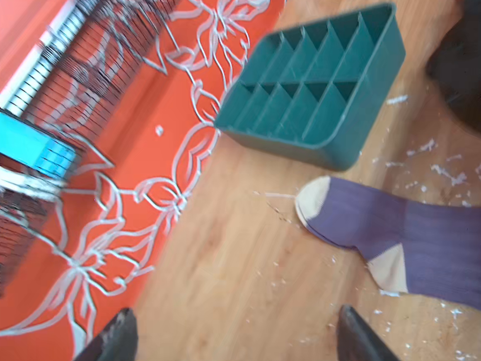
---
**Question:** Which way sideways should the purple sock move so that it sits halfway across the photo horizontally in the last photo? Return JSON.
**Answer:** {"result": "left"}

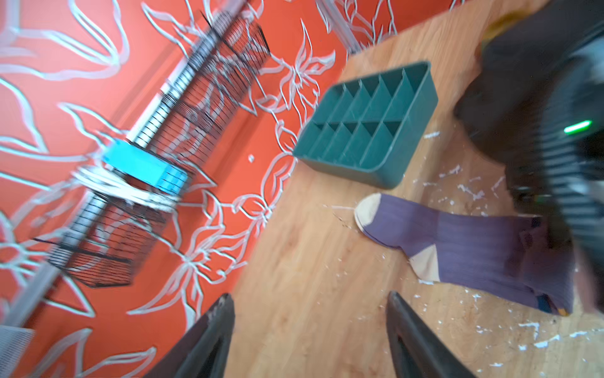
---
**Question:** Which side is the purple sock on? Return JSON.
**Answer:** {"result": "right"}

